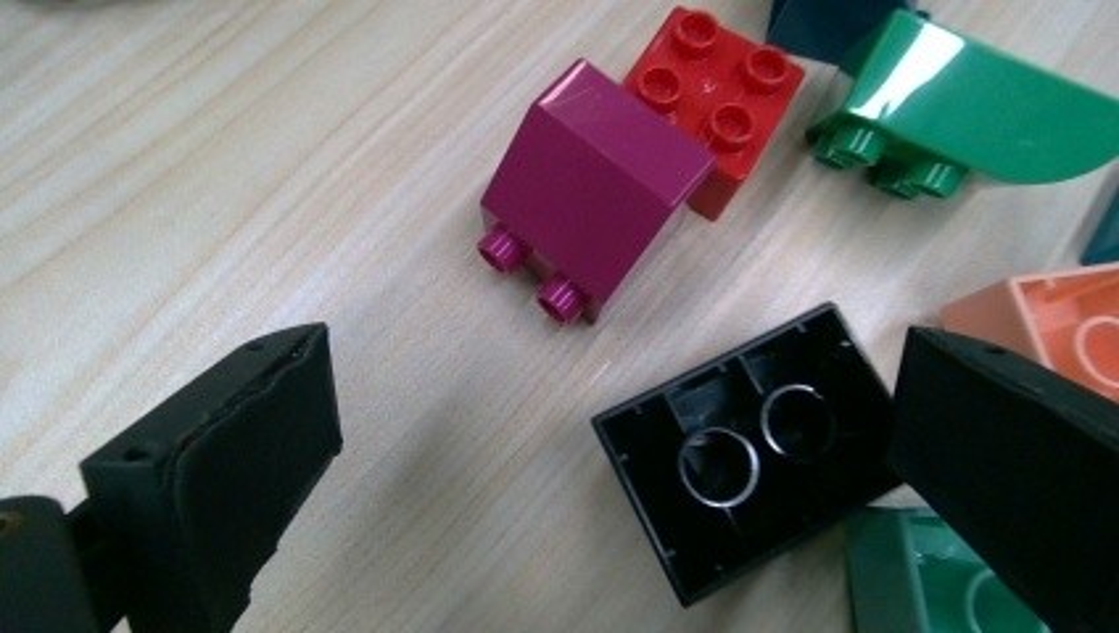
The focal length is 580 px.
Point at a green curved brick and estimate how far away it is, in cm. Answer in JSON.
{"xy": [964, 112], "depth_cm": 10.5}
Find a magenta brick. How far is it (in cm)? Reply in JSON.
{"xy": [595, 185], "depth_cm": 10.1}
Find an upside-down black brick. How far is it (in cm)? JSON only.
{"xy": [753, 486], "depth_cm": 9.3}
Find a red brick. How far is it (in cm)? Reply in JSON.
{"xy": [719, 90], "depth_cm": 11.8}
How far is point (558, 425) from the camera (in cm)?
11.7
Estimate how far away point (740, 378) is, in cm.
9.9
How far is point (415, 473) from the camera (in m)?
0.113
